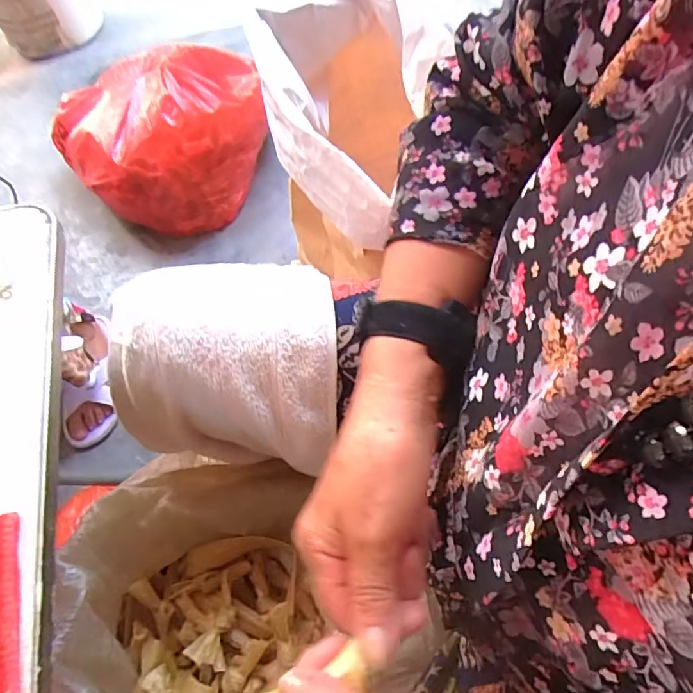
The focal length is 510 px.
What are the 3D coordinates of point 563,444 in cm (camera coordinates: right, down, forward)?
(8.4, 3.8, 19.7)

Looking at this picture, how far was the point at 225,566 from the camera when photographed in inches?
19.61

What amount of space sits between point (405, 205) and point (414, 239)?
2.8 cm

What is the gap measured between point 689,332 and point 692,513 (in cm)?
5.3

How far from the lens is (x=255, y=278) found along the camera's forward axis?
1.267 feet

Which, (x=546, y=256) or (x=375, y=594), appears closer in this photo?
(x=546, y=256)

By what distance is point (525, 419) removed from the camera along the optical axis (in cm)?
20.1

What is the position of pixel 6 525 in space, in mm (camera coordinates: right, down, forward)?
(-184, 97, 276)

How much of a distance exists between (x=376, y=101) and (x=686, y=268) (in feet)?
2.62

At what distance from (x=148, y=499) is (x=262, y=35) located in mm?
496

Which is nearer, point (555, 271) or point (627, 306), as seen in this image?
point (627, 306)

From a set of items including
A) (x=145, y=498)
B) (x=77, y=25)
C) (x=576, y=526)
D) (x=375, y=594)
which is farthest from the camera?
(x=77, y=25)

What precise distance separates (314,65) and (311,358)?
0.54 m

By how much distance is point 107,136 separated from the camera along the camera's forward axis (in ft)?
2.99

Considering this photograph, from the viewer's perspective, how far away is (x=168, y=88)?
0.84m

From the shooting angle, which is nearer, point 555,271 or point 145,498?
point 555,271

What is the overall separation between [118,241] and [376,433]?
95.6 centimetres

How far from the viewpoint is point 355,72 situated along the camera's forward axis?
76.3 centimetres

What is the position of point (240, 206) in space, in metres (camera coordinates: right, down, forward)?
(-0.215, -0.284, 1.033)

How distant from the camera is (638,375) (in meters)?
0.17

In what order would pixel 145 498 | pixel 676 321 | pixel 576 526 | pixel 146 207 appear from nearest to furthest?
pixel 676 321
pixel 576 526
pixel 145 498
pixel 146 207

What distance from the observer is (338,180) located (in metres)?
0.48

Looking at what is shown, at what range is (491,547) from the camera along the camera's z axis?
226mm
